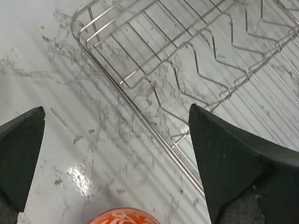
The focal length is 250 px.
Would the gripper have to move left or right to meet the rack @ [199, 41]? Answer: Right
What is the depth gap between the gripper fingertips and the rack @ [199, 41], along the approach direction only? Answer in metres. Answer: Approx. 0.212 metres
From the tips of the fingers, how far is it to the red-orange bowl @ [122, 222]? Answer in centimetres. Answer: Approx. 23.1 centimetres
